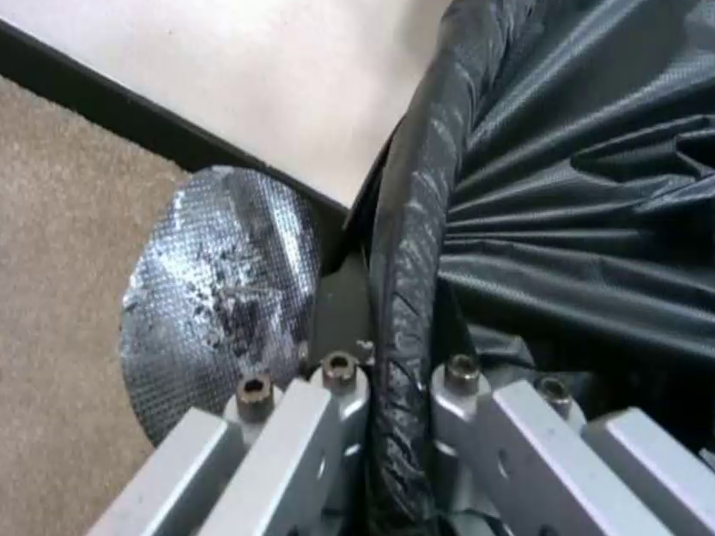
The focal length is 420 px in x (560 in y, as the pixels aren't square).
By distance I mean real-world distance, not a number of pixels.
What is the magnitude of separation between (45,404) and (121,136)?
0.271m

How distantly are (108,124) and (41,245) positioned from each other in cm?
15.4

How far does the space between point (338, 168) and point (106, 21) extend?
0.967ft

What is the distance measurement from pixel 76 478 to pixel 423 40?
46.6cm

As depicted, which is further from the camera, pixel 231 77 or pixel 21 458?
pixel 231 77

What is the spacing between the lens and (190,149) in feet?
1.753

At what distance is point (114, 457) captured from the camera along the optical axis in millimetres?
363

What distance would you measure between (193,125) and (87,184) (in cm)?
13.4

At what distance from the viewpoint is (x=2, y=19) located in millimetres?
445

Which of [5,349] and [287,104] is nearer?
[5,349]

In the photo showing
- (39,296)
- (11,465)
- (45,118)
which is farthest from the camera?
(45,118)

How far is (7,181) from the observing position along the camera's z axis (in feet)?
1.376

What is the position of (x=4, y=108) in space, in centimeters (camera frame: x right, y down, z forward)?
(-39.8, -13.5, 45.3)

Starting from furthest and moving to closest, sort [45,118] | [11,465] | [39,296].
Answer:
1. [45,118]
2. [39,296]
3. [11,465]

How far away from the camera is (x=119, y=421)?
37.8 centimetres

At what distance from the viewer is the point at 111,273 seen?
434 mm

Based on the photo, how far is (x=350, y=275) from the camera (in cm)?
13.5

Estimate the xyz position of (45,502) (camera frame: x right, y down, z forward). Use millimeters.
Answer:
(-253, 143, 324)

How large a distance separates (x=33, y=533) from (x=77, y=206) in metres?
0.253

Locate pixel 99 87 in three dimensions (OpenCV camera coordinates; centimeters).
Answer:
(-30.7, -16.2, 48.6)

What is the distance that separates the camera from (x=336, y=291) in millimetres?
128

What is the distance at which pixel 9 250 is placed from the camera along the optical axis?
0.391 meters

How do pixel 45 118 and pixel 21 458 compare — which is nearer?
pixel 21 458
